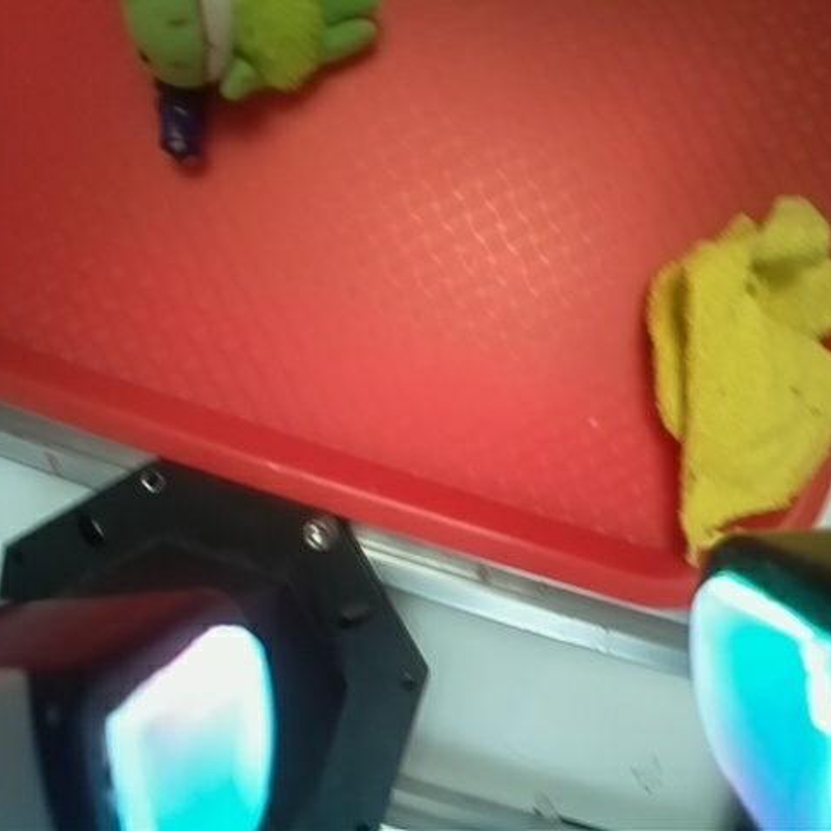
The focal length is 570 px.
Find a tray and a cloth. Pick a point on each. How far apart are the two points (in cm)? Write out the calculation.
Tray: pixel (473, 260), depth ~ 21.4 cm
Cloth: pixel (750, 374), depth ~ 20.3 cm
Gap across the image ~ 10.9 cm
Depth gap = 21.4 - 20.3 = 1.1 cm
Straight-line distance = sqrt(gap across the image**2 + depth gap**2) = sqrt(10.9**2 + 1.1**2) = 11.0 cm
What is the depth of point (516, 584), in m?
0.221
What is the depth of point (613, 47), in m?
0.213
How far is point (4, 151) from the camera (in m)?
0.202
